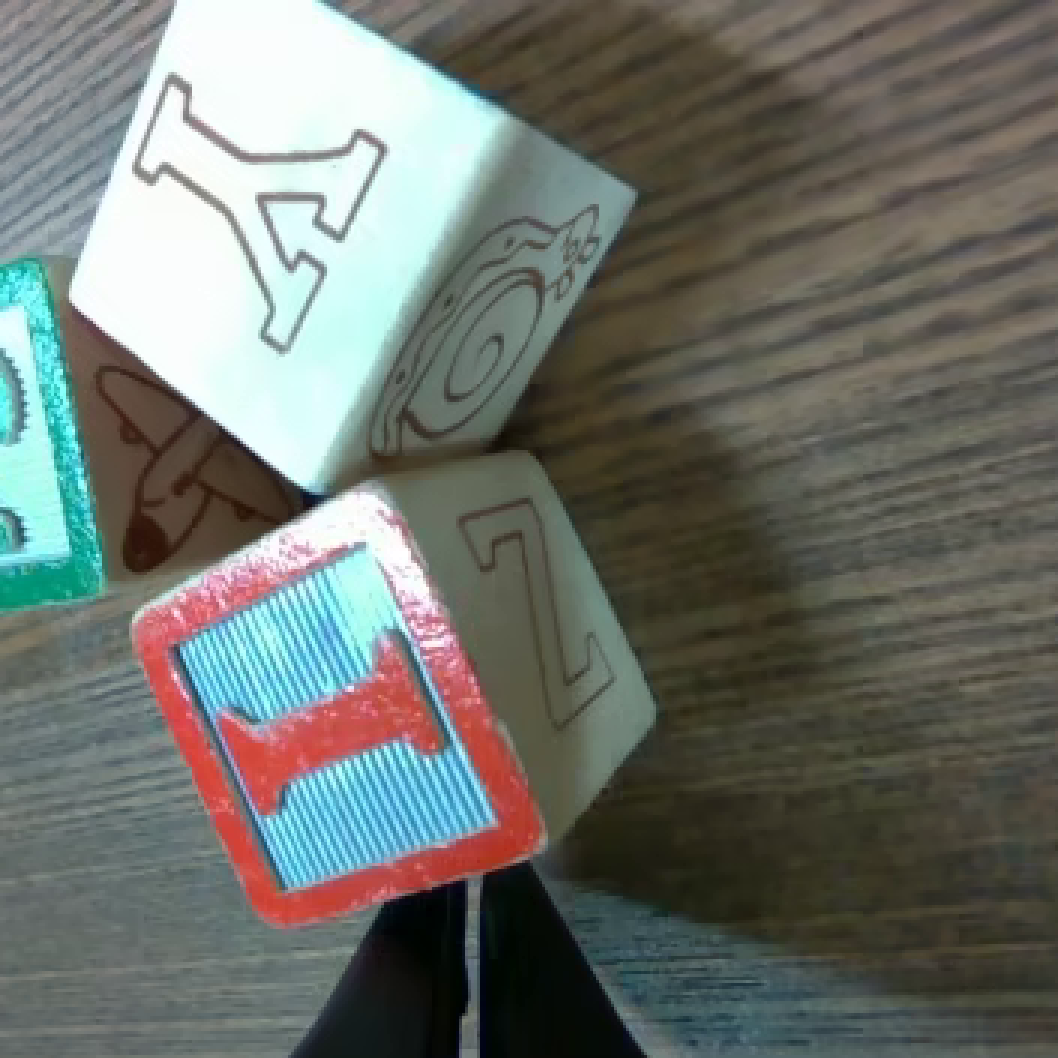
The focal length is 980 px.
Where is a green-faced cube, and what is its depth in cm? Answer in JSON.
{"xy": [64, 484], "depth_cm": 8.3}
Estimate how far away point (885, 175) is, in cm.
7.9
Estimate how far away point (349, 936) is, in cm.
11.5
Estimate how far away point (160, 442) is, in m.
0.09
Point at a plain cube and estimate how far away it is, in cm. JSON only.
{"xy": [349, 241], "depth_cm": 6.8}
